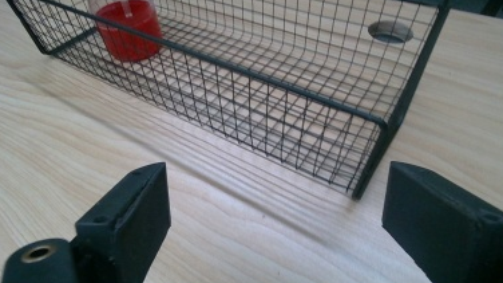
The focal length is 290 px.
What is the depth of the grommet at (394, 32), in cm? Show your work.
True size ≈ 4.9 cm
Edge pixels: (368, 32), (412, 32)
Size in the image = 412 - 368 = 44 px
Depth = focal length * true size / size in the image = 290 * 4.9 / 44 = 32.3 cm
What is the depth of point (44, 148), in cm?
25.2
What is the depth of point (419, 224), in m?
0.08
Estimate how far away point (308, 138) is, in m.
0.24
